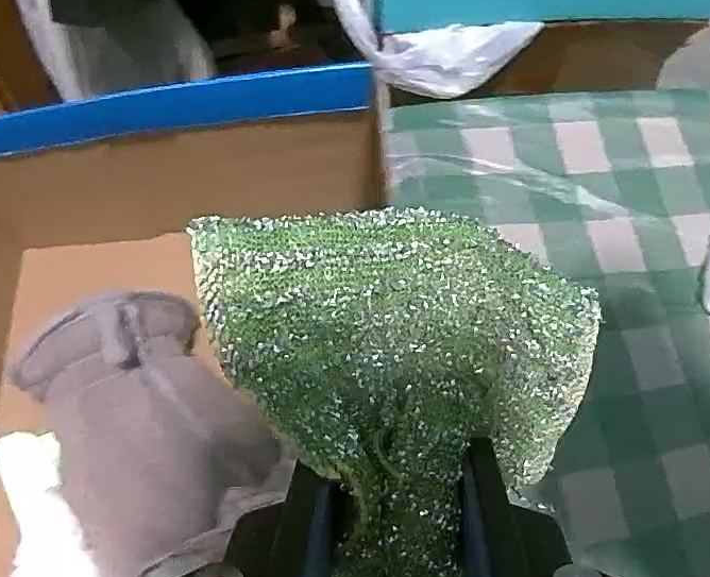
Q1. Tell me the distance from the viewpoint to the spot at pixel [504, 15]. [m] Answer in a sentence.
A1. The spot at pixel [504, 15] is at a depth of 0.503 metres.

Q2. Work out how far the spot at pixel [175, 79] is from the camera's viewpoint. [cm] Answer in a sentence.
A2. In camera coordinates, the spot at pixel [175, 79] has a depth of 78.5 centimetres.

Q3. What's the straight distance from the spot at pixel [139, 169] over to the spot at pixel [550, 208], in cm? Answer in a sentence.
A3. The spot at pixel [550, 208] lies at a distance from the spot at pixel [139, 169] of about 22.1 centimetres.

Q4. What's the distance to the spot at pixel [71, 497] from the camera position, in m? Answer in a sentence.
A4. The spot at pixel [71, 497] is at a depth of 0.245 metres.

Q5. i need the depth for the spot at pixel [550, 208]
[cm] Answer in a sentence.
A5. Seen from the camera, the spot at pixel [550, 208] lies at a depth of 35.4 centimetres.

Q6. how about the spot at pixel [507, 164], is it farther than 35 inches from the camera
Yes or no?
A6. No.

